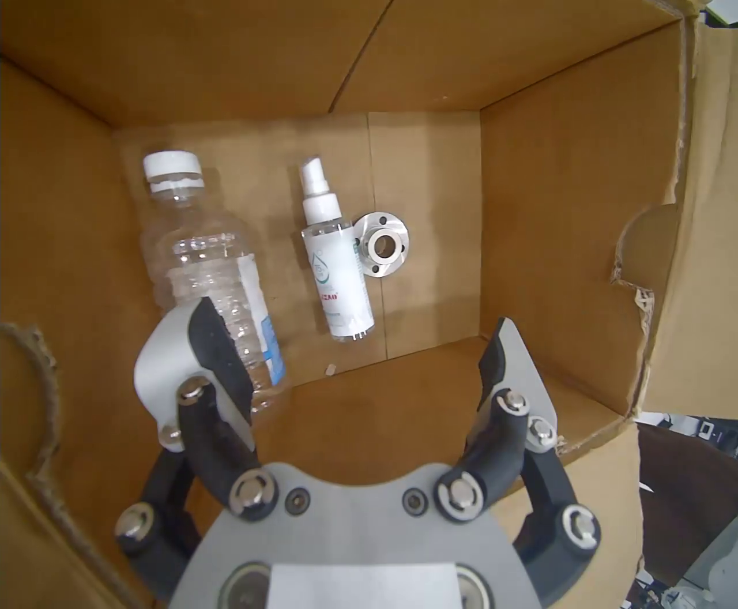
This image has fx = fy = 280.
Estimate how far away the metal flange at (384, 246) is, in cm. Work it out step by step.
Physical size ≈ 5.4 cm
Endpoints: (377, 212), (390, 274)
Size in pixels = √((390 - 377)² + (274 - 212)²) = 63 px
Depth = focal length × physical size / size in pixels = 280 × 5.4 / 63 = 24.0 cm
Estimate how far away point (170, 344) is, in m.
0.085
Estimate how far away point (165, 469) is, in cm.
7.1
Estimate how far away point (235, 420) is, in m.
0.081
